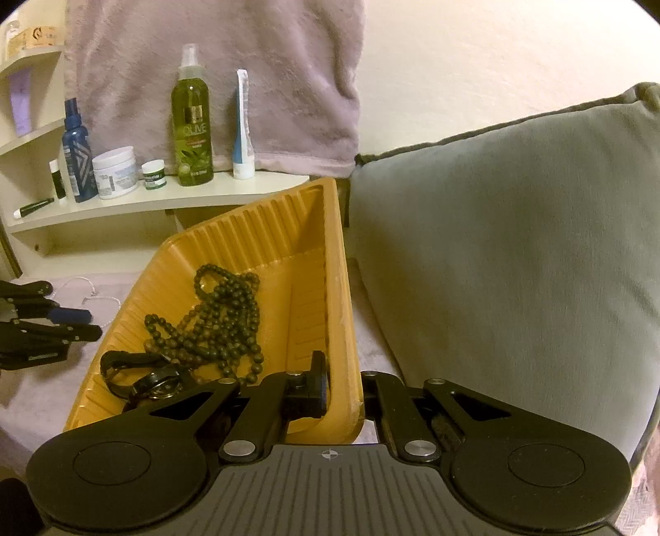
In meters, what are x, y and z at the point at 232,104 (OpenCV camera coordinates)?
(-0.119, -0.216, 0.320)

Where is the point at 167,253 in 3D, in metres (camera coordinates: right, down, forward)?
(-0.170, -0.030, 0.292)

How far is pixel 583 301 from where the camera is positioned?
0.130 meters

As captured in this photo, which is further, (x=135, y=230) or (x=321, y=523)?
(x=135, y=230)

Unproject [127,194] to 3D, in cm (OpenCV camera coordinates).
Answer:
(-26.1, -11.2, 32.5)

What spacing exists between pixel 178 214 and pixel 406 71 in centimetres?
35.4

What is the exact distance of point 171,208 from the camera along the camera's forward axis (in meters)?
0.316

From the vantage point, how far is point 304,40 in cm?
27.8

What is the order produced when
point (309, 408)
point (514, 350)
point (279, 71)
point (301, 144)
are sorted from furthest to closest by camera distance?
point (301, 144)
point (279, 71)
point (514, 350)
point (309, 408)

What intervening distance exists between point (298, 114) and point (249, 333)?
0.870 feet

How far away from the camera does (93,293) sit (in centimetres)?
30.8

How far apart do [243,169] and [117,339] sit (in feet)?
0.810

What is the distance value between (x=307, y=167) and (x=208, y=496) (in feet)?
1.238

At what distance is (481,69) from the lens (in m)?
0.343

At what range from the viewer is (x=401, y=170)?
0.278 metres

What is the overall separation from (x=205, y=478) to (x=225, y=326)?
22.2 centimetres

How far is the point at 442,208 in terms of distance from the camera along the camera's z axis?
0.715 ft

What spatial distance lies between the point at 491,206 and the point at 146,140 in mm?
404

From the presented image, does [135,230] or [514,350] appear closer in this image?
[514,350]

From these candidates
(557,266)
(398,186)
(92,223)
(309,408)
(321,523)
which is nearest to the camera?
(321,523)

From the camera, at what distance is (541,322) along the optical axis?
0.494ft

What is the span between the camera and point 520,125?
176mm

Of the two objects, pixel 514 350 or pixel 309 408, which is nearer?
pixel 309 408
